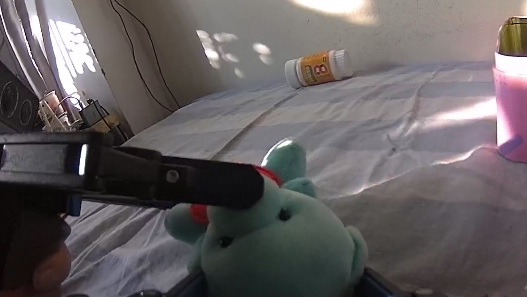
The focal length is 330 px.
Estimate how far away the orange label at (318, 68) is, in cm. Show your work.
Real span ~ 5.1 cm
Endpoints: (300, 73), (330, 65)
Span in the image = sqrt((330 - 300)**2 + (73 - 65)**2) = 31 px
Depth = focal length * real span / span in the image = 330 * 5.1 / 31 = 54.3 cm
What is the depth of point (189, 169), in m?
0.121
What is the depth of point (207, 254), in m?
0.124
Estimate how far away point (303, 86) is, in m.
0.548
